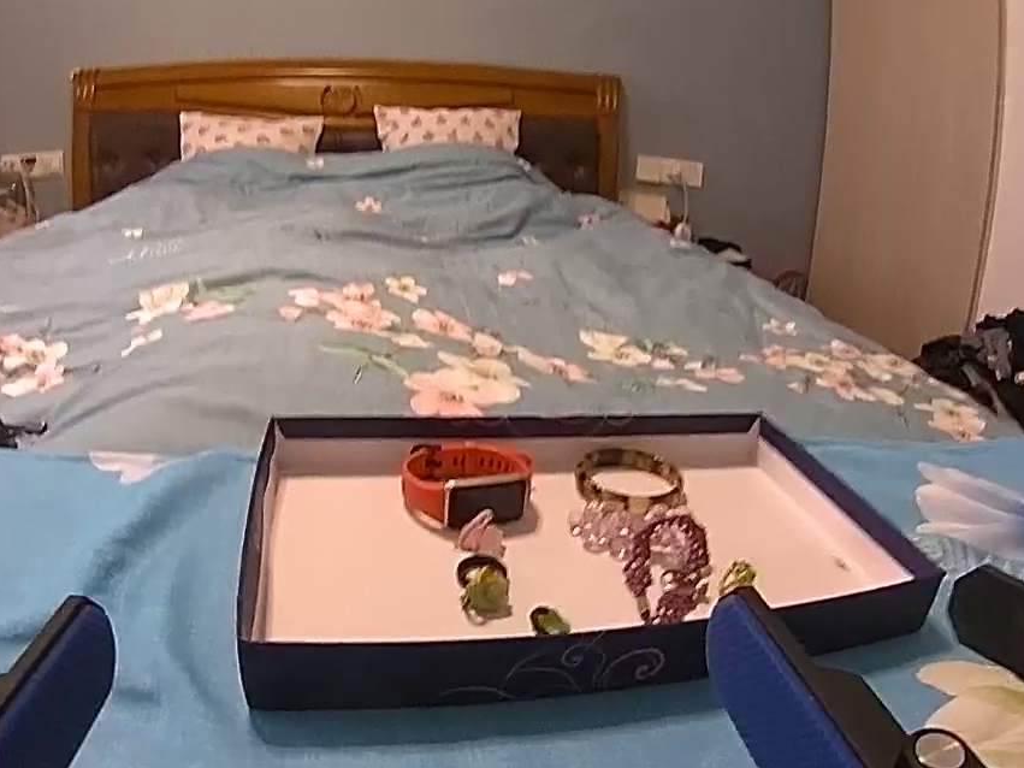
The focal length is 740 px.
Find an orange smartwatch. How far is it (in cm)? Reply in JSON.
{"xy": [491, 485], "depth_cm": 34.8}
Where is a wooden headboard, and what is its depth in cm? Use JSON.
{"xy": [123, 111], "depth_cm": 215.2}
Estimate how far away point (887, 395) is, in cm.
79.7
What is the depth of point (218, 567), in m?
0.31
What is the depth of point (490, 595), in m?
0.29
